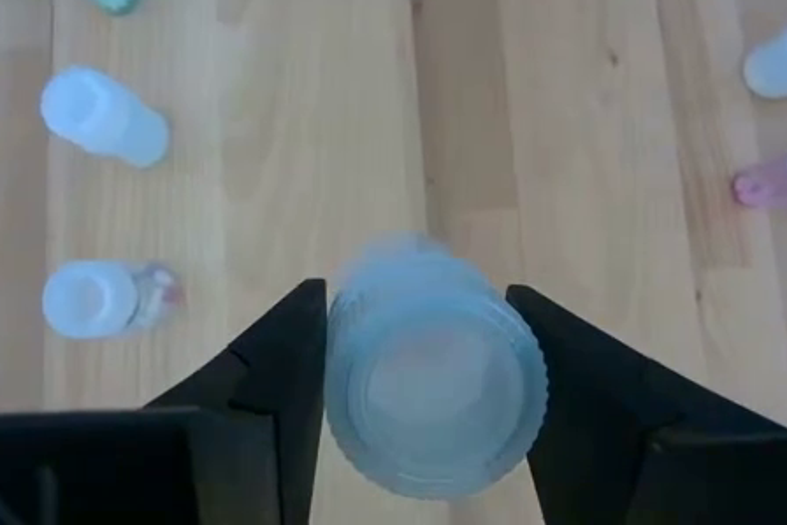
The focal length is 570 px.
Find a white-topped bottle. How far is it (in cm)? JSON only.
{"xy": [97, 115], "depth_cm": 24.0}
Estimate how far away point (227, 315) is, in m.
0.285
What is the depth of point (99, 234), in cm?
29.3
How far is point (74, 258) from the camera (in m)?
0.293
